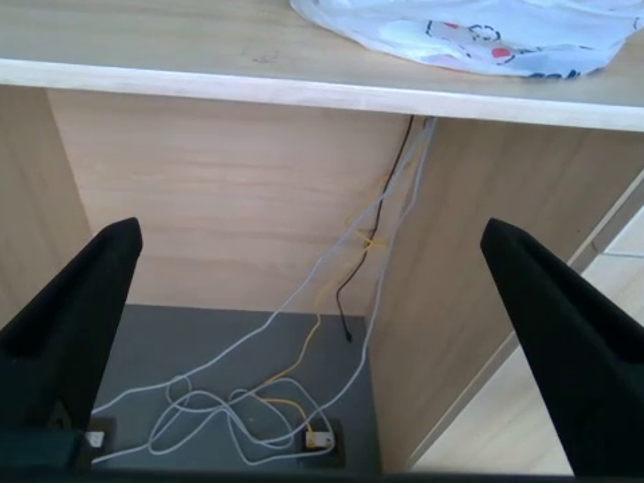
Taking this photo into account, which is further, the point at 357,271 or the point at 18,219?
the point at 357,271

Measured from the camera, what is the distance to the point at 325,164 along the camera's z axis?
0.967 meters

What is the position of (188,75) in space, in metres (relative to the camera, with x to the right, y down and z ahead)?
(-0.088, -0.109, 0.293)

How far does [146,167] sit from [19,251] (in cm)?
30.5

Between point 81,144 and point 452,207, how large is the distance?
740 mm

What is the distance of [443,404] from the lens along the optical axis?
781mm

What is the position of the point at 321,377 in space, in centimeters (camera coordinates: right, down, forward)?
(-0.2, 37.0, 121.2)

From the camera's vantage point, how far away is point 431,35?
1.077ft

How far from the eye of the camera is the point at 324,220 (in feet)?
3.548

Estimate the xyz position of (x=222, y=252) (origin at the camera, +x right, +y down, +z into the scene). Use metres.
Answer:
(-0.258, 0.032, 1.147)

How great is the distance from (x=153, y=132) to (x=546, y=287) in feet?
2.966

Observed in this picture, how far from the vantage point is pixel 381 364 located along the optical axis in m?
1.146

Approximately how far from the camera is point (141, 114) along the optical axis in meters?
0.861

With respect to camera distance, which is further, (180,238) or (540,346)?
(180,238)

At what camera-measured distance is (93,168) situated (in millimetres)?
938

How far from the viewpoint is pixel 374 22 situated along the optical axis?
33.3cm

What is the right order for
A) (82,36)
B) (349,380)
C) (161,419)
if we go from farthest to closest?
(349,380) → (161,419) → (82,36)

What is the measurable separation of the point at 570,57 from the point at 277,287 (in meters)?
0.991

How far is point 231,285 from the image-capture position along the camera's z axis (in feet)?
4.086

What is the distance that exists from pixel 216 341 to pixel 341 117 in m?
0.713

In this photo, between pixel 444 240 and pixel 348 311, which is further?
pixel 348 311

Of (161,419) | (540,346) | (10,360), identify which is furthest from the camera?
(161,419)

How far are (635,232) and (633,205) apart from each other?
2.6 centimetres
